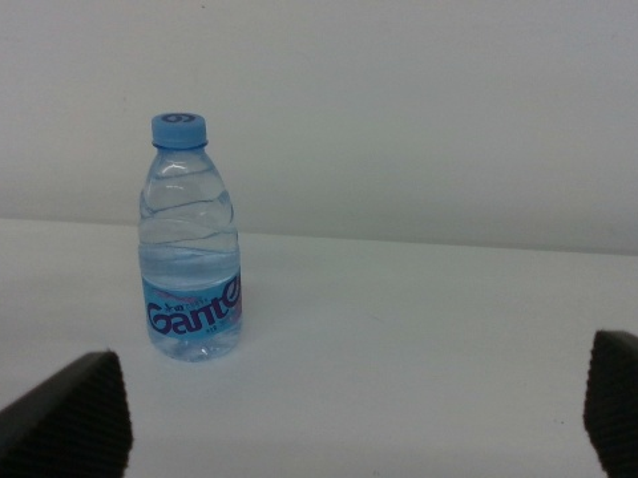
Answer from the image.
Question: Compute the depth of the spot at <158, 404> in camera coordinates.
a) 39 cm b) 21 cm
Answer: a

Question: Next: the spot at <43, 276> or the spot at <169, 225>, which is closer to the camera?
a) the spot at <169, 225> b) the spot at <43, 276>
Answer: a

Question: From where this photo was taken, how far away is the spot at <350, 402>?
a) 40 cm b) 142 cm c) 75 cm d) 21 cm
Answer: a

Question: How far away from the viewer does the spot at <186, 288> sit?
a) 21 cm b) 40 cm
Answer: b

Question: Can you tell how far the spot at <616, 424> is from the camera?
a) 42 cm b) 10 cm c) 84 cm d) 21 cm
Answer: b

